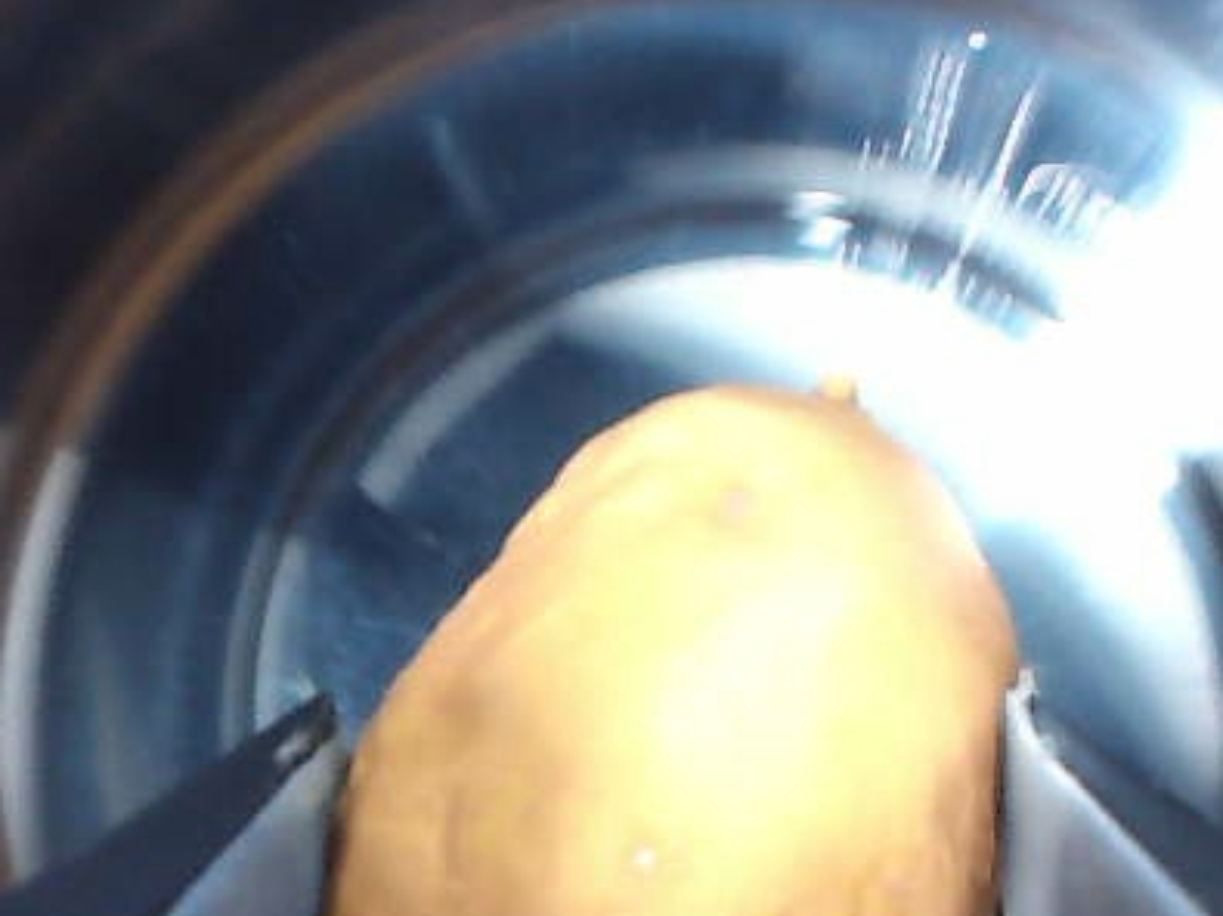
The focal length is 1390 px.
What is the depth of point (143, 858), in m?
0.096
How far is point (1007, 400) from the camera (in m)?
0.199
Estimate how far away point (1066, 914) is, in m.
0.117
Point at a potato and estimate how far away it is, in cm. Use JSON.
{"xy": [667, 809], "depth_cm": 10.6}
